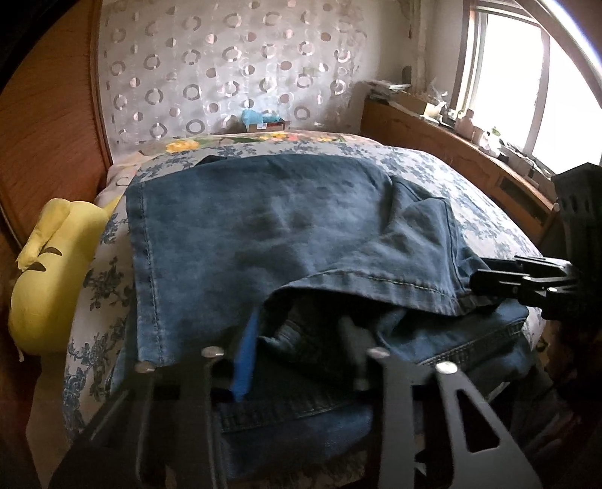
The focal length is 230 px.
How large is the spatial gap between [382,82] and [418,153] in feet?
5.929

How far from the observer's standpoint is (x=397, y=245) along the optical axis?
0.150 meters

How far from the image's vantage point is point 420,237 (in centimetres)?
16.0

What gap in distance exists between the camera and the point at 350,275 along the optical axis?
0.125 metres

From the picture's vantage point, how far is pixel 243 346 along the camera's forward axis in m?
0.083

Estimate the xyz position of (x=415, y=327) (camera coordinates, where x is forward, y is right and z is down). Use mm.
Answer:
(134, 79, 49)

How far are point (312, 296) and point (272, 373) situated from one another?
0.047 m

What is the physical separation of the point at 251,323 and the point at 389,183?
224mm

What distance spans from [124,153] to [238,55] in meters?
1.276

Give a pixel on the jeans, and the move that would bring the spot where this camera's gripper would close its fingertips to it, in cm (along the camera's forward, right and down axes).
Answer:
(263, 233), offset (4.4, -2.4, -4.9)

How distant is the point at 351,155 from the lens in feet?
1.317

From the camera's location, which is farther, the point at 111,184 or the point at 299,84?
the point at 299,84

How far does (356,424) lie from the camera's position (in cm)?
9.4

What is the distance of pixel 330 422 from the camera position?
0.312ft

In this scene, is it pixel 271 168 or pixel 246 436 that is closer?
pixel 246 436

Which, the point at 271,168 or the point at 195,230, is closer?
the point at 195,230

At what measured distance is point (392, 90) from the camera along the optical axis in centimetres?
154.4

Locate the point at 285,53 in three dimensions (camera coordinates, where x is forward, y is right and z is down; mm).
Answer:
(1405, -90, -1649)
